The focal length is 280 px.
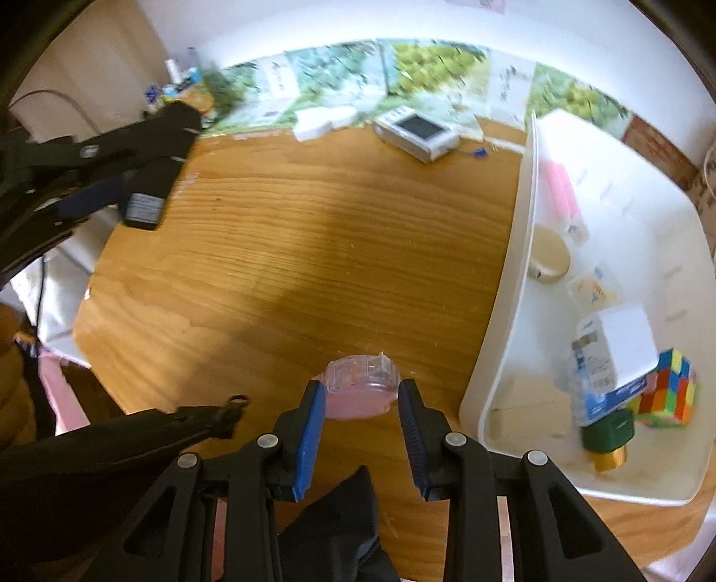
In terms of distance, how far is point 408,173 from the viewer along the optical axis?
258 millimetres

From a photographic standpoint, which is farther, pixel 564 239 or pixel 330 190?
pixel 330 190

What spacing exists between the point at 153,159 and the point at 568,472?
1.014 feet

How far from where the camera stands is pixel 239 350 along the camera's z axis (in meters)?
0.219

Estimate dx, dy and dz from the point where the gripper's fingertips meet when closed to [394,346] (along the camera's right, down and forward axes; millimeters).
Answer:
(23, -14, 73)

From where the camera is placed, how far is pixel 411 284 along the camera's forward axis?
0.216m

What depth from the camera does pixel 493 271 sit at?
0.690 feet

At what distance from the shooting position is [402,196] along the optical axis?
0.248 metres

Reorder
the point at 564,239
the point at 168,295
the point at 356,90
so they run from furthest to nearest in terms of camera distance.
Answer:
the point at 356,90
the point at 168,295
the point at 564,239

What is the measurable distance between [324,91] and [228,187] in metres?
0.240

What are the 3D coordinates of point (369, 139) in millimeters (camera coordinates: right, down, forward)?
(9, -214, 286)

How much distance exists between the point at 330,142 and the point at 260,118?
18.1 centimetres

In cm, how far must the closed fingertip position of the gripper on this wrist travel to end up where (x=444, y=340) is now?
9.3

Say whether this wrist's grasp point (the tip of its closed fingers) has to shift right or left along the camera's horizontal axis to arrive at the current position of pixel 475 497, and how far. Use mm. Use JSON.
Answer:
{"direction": "right", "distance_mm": 27}

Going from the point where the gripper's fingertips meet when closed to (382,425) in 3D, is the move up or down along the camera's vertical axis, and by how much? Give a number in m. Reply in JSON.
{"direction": "down", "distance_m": 0.040}

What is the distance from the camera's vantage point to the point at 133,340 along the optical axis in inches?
9.58

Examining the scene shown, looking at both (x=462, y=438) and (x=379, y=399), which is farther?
(x=379, y=399)

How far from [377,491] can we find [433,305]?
145 mm

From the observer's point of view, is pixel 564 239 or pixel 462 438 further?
pixel 564 239

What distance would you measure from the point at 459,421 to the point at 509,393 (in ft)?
0.140

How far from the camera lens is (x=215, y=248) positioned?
0.262 metres

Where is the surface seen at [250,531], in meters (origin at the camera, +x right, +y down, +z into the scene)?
(-0.025, 0.048, 0.044)

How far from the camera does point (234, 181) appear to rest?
0.977 ft

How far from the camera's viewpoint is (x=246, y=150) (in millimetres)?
321

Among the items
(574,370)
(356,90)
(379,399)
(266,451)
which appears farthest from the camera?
(356,90)

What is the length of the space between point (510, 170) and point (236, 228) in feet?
1.017

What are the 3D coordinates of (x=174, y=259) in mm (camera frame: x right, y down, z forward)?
(-224, -68, 270)
